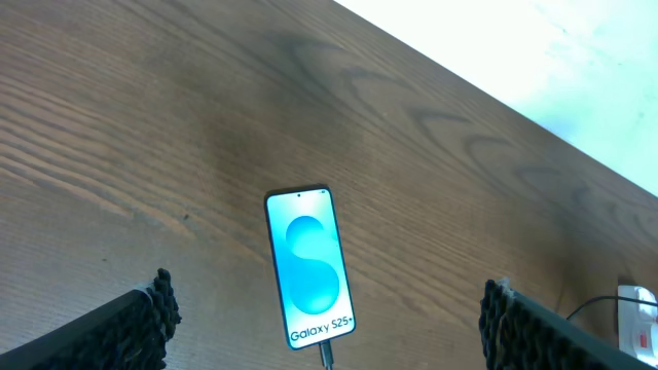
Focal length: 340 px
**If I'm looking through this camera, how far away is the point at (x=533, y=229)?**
19.7 inches

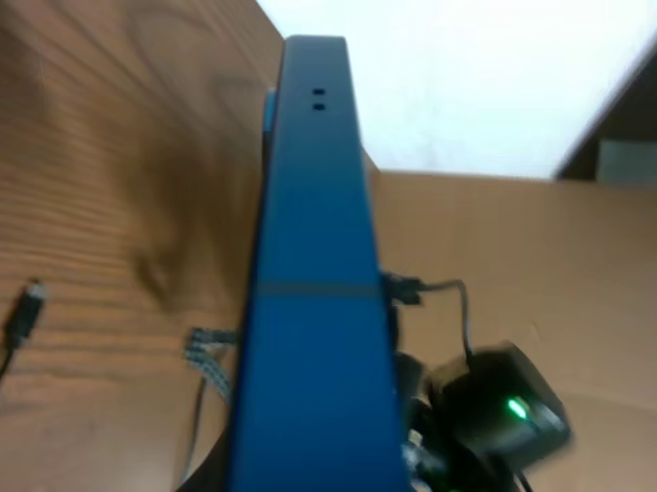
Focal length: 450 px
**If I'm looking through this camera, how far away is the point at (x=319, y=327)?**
2.4 inches

